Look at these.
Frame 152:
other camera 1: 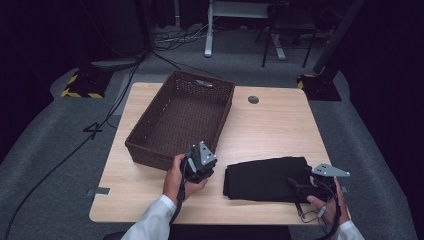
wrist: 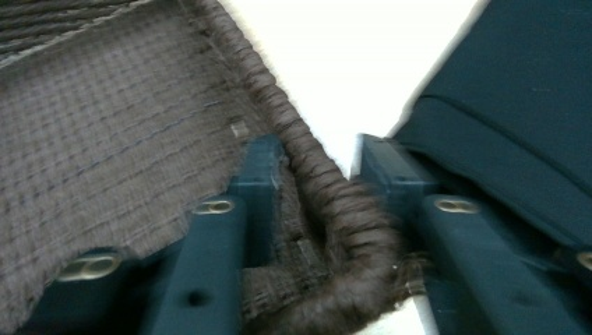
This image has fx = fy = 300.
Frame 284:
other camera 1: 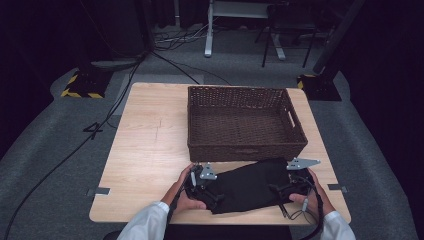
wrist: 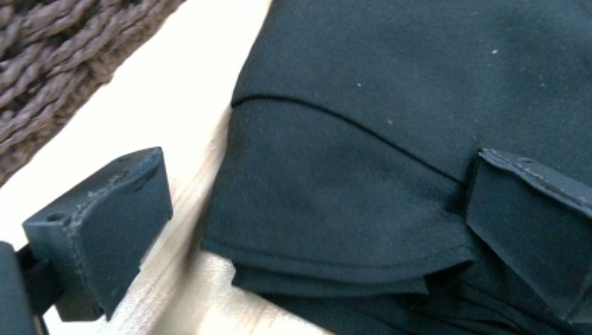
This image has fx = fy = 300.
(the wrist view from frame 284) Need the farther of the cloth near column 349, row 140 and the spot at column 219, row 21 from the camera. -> When the cloth near column 349, row 140 and the spot at column 219, row 21 are compared by camera distance, the farther is the spot at column 219, row 21.
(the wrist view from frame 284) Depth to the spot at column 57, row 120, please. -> Along the camera's viewing axis, the spot at column 57, row 120 is 11.1cm out.
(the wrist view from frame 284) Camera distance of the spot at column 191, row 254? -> The distance from the camera to the spot at column 191, row 254 is 9.4cm.
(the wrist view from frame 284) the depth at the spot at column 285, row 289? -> The depth at the spot at column 285, row 289 is 8.2cm.
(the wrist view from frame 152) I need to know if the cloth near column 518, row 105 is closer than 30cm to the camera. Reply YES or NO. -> YES
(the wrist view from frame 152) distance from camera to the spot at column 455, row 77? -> The camera is separated from the spot at column 455, row 77 by 23.9cm.
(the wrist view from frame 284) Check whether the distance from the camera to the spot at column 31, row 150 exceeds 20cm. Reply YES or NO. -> NO
